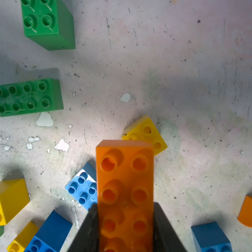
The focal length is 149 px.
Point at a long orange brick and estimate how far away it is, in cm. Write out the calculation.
Pixel: (124, 170)
Edges: (97, 195), (153, 195)
Apparent size = 153 - 97 = 56 px
Real size: about 2.9 cm
Distance = focal length * real size / apparent size = 149 * 2.9 / 56 = 7.7 cm
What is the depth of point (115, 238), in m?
0.079
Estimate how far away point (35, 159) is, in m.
0.188
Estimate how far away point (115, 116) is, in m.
0.176
